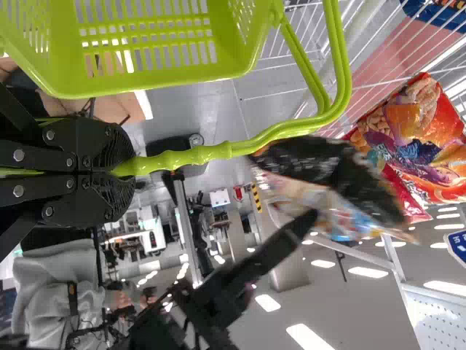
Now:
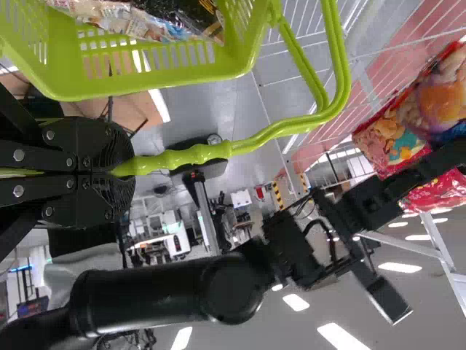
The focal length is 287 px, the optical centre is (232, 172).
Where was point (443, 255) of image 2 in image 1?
[396, 267]
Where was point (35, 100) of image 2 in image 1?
[14, 90]
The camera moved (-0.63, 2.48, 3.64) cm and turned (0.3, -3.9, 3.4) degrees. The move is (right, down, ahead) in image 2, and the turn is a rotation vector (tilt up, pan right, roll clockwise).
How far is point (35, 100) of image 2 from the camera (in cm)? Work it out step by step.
In image 1: (14, 90)
Lens distortion: small
Corrected for the turn = (14, 90) rotated by (-0.3, 3.9, -3.4) degrees = (39, 107)
Shift in y = 107 − 100 = 7 px, too small to triangulate
Depth by eye ≈ 137.1 cm
